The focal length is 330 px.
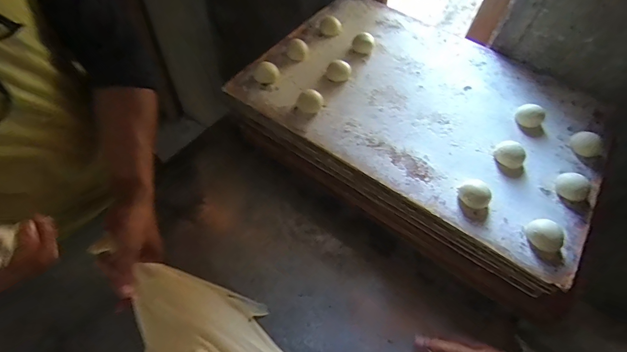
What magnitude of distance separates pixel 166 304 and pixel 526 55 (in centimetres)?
80.0

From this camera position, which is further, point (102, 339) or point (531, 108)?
point (531, 108)

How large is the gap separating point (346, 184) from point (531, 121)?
0.340 metres

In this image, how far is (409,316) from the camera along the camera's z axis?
48.9cm

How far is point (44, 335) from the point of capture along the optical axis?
1.482ft

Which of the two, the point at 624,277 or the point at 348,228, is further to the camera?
the point at 624,277

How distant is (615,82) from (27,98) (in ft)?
3.257

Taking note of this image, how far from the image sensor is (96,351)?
453 millimetres

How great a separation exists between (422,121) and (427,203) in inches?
6.47

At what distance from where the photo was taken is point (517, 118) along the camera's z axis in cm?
59.4

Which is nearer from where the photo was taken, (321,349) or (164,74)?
(321,349)

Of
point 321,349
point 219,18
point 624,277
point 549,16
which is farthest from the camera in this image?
point 219,18

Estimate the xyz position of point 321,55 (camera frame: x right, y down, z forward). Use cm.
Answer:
(1.6, -24.0, 66.4)

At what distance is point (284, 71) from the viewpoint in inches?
24.84

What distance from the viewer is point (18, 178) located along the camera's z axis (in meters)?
0.477

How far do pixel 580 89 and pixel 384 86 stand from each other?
402 millimetres

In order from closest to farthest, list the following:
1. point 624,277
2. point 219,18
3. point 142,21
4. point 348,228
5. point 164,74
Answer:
point 348,228 → point 624,277 → point 219,18 → point 142,21 → point 164,74

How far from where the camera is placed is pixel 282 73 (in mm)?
622

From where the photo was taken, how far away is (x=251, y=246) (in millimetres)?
537

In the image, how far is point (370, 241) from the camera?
550 mm

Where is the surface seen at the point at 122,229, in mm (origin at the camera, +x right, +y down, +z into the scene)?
(-248, 70, 435)

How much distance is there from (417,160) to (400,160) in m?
0.027

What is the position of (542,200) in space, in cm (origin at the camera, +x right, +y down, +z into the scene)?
(34.7, 3.7, 50.8)
